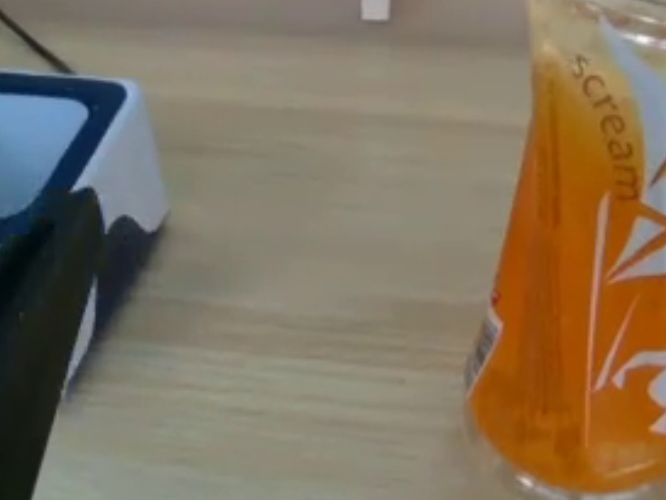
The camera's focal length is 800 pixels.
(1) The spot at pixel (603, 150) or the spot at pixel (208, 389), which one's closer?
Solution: The spot at pixel (603, 150).
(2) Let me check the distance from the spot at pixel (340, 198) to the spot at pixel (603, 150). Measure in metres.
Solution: 0.213 m.
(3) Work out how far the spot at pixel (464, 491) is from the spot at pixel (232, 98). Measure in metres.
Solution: 0.268 m.
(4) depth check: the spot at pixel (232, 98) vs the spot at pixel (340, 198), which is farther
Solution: The spot at pixel (232, 98).
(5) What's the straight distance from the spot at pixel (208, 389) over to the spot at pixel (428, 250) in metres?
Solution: 0.114 m.
